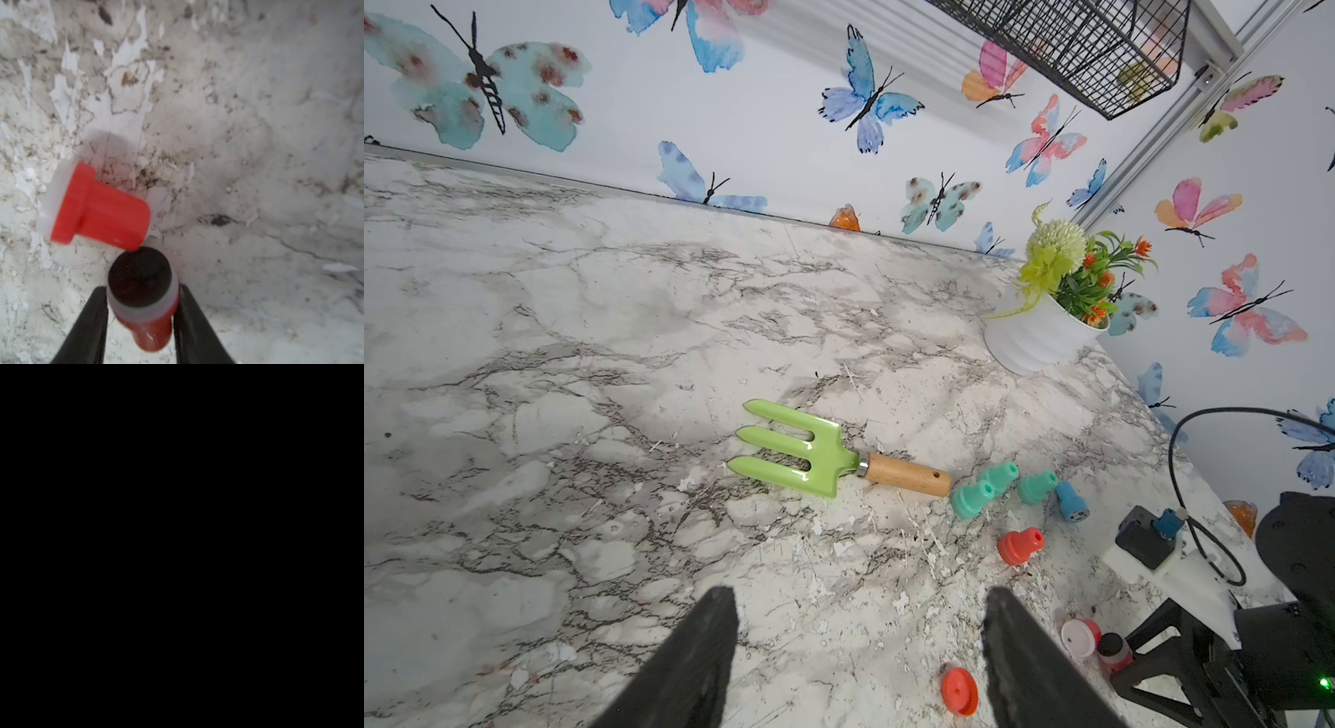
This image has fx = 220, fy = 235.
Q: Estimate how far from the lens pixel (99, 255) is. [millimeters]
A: 92 millimeters
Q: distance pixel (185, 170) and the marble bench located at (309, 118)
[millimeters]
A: 43 millimeters
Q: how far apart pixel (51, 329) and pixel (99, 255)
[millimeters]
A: 54 millimeters
